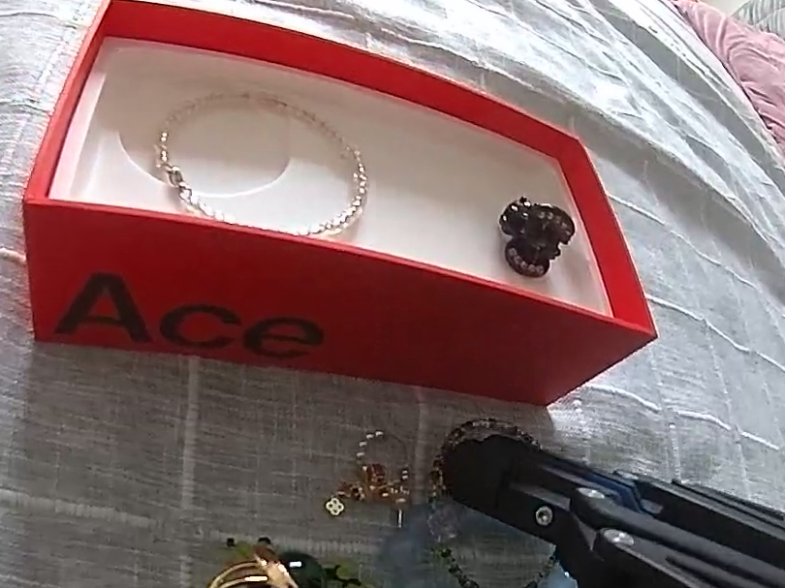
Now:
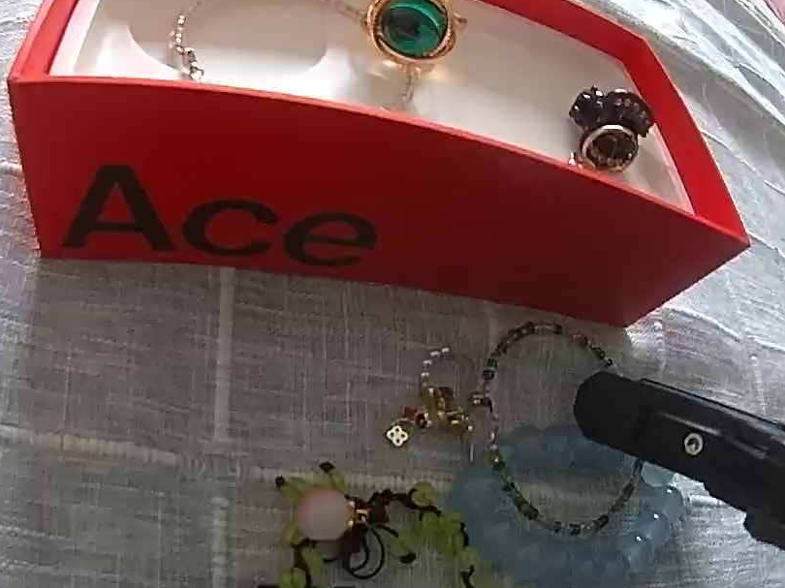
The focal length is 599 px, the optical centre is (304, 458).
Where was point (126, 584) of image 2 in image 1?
out of view
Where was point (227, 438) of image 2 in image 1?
[191, 505]
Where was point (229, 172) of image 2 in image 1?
[201, 285]
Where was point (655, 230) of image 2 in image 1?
[569, 328]
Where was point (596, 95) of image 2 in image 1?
[523, 206]
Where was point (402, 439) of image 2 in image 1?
[339, 509]
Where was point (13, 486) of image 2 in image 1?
[11, 541]
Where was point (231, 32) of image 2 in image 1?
[206, 140]
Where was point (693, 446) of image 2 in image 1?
moved
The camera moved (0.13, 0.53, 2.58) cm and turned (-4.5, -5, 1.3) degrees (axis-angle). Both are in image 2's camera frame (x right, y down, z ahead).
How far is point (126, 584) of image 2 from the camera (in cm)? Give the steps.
In image 1: out of view, so can't triangulate
Estimated depth ≈ 11.6 cm
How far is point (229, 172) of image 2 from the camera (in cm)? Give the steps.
In image 1: (201, 285)
Lens distortion: too large to triangulate
Estimated depth ≈ 10.7 cm
